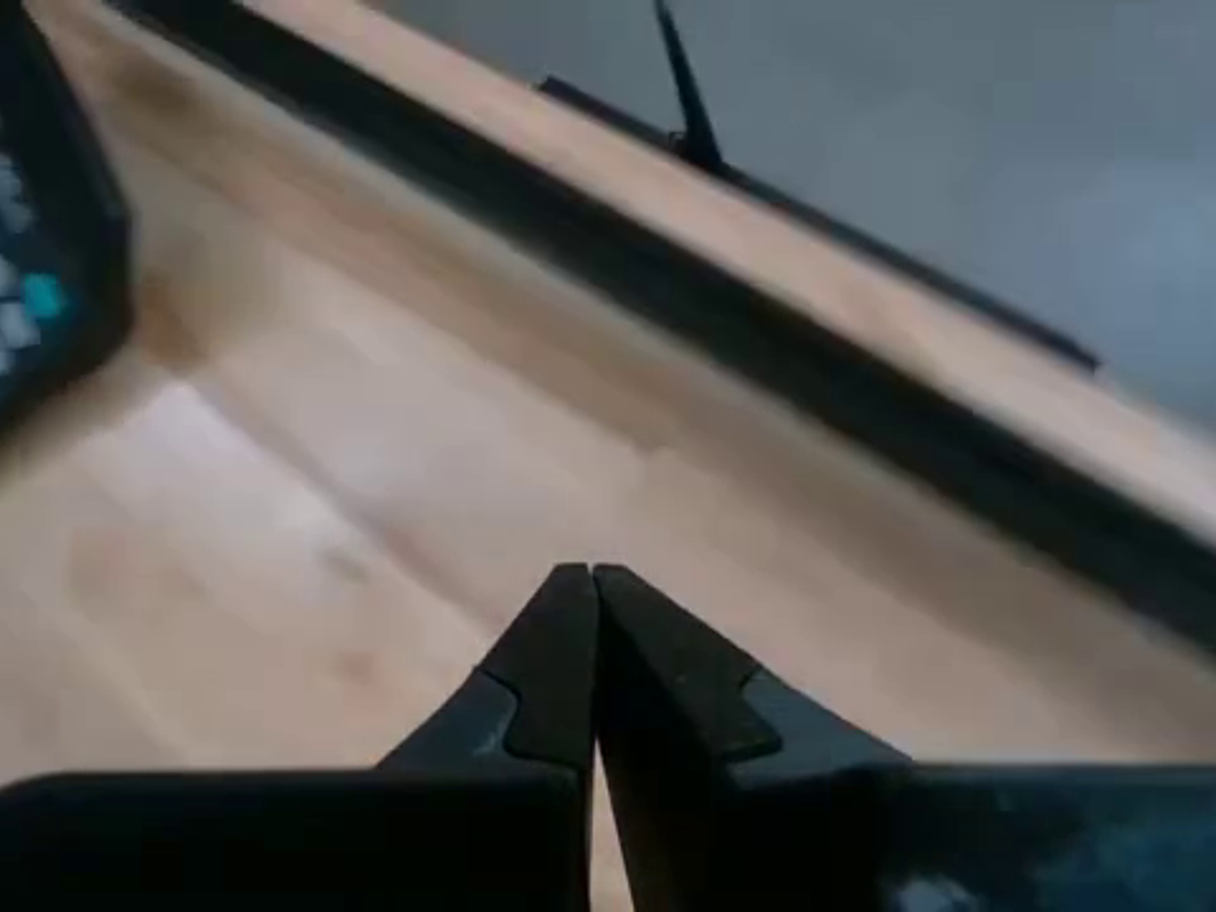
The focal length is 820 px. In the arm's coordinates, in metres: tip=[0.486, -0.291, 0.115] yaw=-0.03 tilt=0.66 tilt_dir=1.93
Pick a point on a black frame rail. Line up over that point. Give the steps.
Black frame rail: at (728, 333)
Going straight down, the gripper lands at: (687, 630)
Error right in the image ≈ 0.015 m
Error up in the image ≈ 0.077 m
Image right, in the arm's axes = (cos(yaw), sin(yaw)) = (cos(-0.03), sin(-0.03)) = (1.000, -0.030)
Image up, in the arm's axes = (-sin(yaw), cos(yaw)) = (0.030, 1.000)
Move = error right · image right + error up · image up = 0.015 · (1.000, -0.030) + 0.077 · (0.030, 1.000) = (0.017, 0.077) m
New position = tip + move = (0.486, -0.291) + (0.017, 0.077) = (0.503, -0.214) m
Length of the move = √(0.017² + 0.077²) = 0.079 m
Lined up to begin with (within 0.02 m)? 0.079 ≥ 0.02, so no
